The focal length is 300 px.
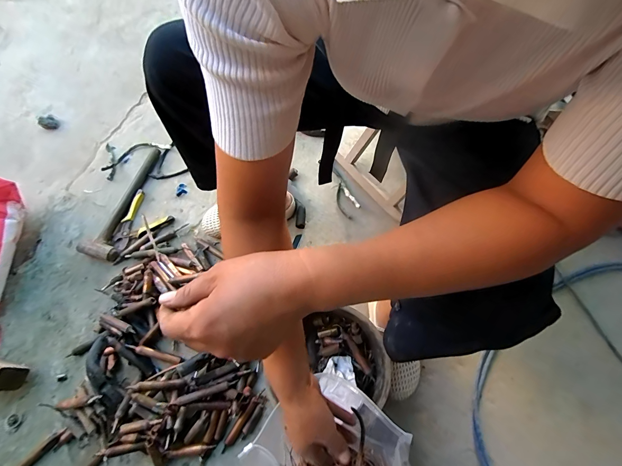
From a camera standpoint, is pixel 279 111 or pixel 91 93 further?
pixel 91 93

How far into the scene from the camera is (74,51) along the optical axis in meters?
1.196

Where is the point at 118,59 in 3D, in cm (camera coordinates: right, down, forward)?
(-75.7, -68.0, 118.9)

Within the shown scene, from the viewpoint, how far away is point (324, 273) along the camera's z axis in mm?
221

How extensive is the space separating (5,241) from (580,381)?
1390 mm

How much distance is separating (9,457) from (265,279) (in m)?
0.832

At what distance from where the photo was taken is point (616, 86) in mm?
175

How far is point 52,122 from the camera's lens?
40.81 inches

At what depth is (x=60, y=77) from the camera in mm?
1137

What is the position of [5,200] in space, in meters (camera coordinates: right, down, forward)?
(-0.786, -0.084, 0.780)

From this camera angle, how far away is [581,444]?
2.048ft

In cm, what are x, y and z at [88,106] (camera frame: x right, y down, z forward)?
(-79.8, -45.5, 108.7)

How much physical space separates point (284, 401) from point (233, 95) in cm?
31.6

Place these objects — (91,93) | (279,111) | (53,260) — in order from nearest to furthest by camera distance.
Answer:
(279,111), (53,260), (91,93)

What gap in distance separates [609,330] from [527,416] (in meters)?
0.285

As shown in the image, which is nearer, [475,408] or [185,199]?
[475,408]

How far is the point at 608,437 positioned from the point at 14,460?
4.014 ft

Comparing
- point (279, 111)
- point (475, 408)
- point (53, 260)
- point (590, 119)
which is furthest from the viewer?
point (53, 260)

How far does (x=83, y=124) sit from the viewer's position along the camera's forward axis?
1053mm

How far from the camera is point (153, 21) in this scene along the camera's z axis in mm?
1270

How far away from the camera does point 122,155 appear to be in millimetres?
946

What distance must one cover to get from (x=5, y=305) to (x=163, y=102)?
73.7 cm

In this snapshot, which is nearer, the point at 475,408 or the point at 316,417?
the point at 316,417
